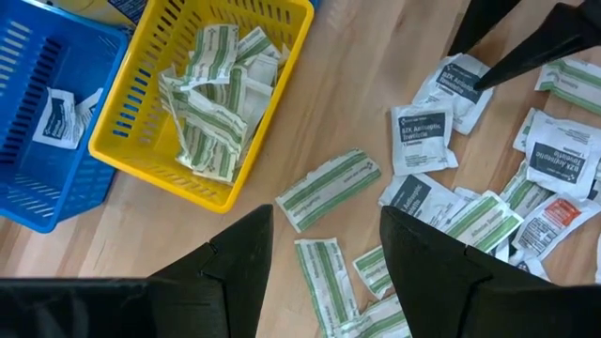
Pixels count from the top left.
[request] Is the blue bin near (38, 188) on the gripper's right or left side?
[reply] left
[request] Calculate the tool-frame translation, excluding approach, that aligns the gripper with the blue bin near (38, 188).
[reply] left: 23.8 centimeters; down: 4.7 centimeters
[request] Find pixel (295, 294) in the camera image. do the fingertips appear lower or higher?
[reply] higher
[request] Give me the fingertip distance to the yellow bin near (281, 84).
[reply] 12.0 centimeters
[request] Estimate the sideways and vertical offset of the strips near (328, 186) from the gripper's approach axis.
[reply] right: 1.0 centimeters; down: 4.0 centimeters
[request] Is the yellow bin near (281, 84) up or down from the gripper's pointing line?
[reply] up
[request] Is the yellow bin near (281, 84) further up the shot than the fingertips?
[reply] yes
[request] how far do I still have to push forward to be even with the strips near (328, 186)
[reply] 13.0 centimeters
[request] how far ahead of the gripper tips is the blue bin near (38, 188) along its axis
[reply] 14.1 centimeters
